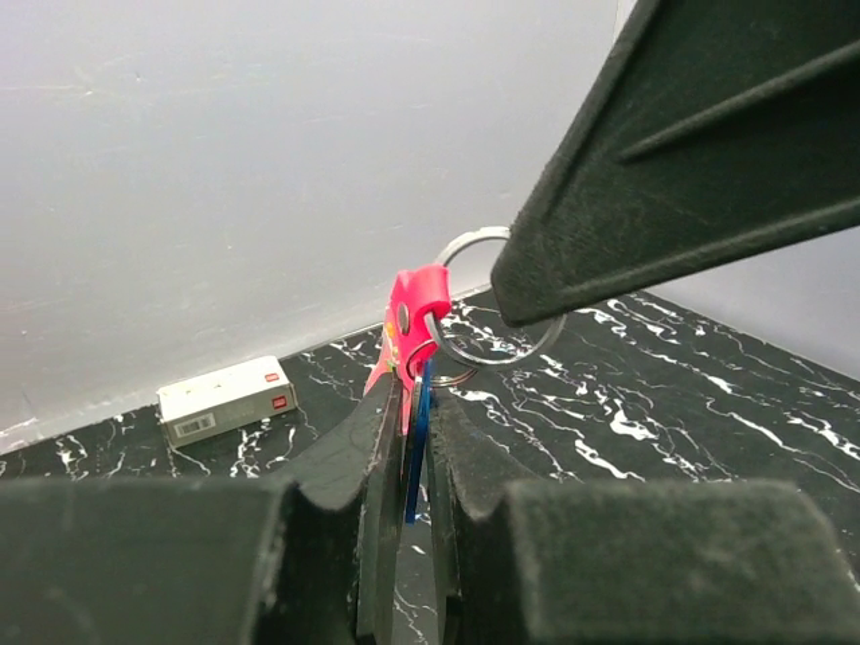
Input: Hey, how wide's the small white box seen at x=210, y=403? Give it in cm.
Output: 5.7 cm
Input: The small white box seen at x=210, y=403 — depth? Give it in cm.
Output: 46.3 cm
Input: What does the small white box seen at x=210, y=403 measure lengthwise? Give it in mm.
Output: 110 mm
